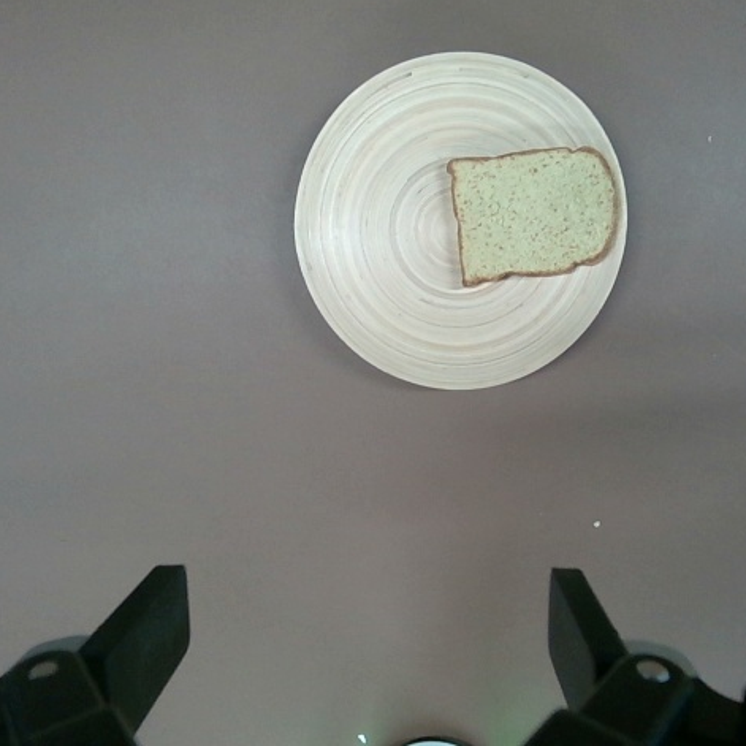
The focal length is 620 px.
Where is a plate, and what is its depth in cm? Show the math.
Location: (376, 219)
Edge pixels: (460, 53), (460, 388)
Span in pixels = 388 − 53 = 335 px
Physical span ≈ 30.4 cm
Depth = focal length × physical span ÷ span in pixels = 620 × 30.4 ÷ 335 = 56.3 cm
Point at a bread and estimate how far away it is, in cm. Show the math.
Location: (537, 211)
Edge pixels: (458, 223), (618, 202)
Span in pixels = √((618 − 458)² + (223 − 202)²) = 161 px
Physical span ≈ 14.3 cm
Depth = focal length × physical span ÷ span in pixels = 620 × 14.3 ÷ 161 = 55.1 cm
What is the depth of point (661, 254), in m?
0.60
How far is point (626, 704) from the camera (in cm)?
9.9
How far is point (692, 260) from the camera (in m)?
0.60
